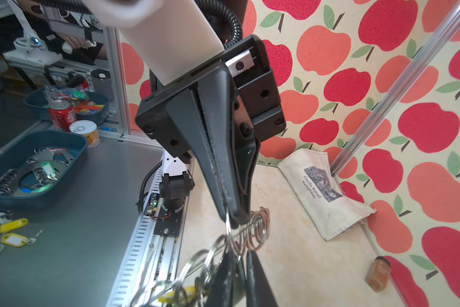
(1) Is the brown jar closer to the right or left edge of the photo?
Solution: right
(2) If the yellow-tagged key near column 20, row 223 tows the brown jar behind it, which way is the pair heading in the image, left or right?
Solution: left
